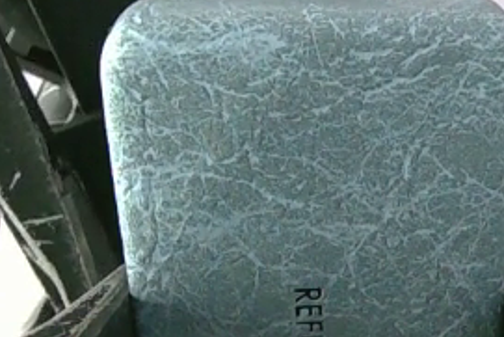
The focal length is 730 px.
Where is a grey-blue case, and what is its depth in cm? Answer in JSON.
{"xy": [317, 136], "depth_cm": 10.7}
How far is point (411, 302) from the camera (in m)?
0.119
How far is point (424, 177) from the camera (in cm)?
11.2
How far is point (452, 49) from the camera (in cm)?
10.6
